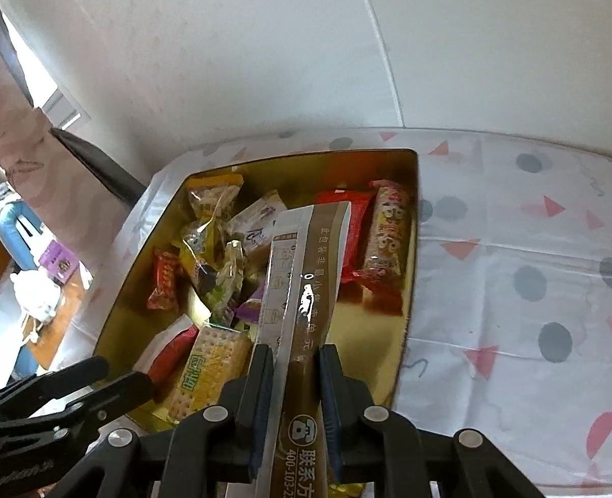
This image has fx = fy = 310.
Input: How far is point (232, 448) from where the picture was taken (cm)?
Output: The camera is 6.5cm from point (232, 448).
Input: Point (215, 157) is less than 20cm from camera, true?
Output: No.
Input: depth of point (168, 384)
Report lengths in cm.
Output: 25.1cm or so.
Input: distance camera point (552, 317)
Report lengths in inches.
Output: It's about 6.9in away.
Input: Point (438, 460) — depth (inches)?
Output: Maybe 2.3in.
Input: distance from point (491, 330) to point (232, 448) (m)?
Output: Straight line: 0.198m.
